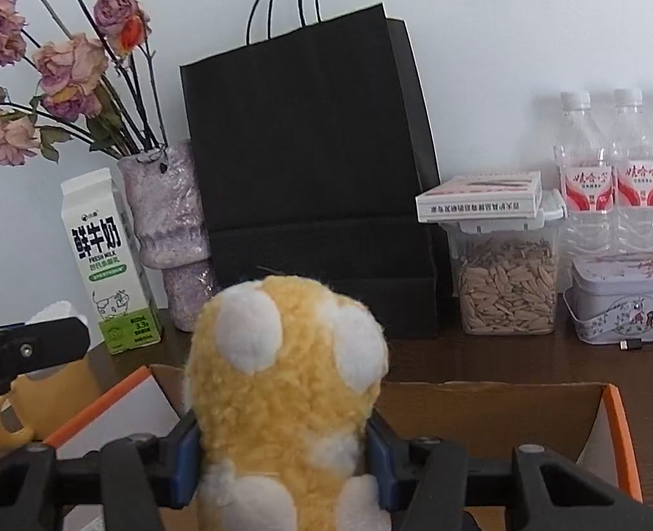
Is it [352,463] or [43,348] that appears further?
[43,348]

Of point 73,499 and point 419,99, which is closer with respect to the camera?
point 73,499

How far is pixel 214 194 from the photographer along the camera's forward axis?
1.730 feet

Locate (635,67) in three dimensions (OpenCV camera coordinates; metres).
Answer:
(0.339, -0.221, 0.407)

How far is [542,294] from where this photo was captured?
0.413 meters

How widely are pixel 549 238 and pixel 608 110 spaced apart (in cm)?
17.2

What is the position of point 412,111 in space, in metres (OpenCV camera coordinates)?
(0.082, -0.144, 0.426)

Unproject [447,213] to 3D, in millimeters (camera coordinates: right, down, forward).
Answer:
(96, -42, 372)

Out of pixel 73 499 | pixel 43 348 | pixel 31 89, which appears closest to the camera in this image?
pixel 73 499

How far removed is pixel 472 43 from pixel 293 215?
0.914 ft

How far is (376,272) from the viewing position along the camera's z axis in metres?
0.475

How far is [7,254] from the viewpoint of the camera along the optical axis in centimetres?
89.8

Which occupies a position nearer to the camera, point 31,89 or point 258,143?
point 258,143

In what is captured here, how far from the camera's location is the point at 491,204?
1.159 feet

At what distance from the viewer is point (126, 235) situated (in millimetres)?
549

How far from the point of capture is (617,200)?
42.5 centimetres

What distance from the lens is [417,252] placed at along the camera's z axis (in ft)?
1.480

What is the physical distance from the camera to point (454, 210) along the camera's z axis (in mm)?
368

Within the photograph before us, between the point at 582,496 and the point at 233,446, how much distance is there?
0.075m

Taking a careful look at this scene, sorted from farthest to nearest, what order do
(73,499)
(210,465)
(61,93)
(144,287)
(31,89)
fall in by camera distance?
(31,89) > (144,287) > (61,93) > (210,465) > (73,499)

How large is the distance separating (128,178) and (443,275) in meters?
0.381

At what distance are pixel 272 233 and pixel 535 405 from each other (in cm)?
33.9

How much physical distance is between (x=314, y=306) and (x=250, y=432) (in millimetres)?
32
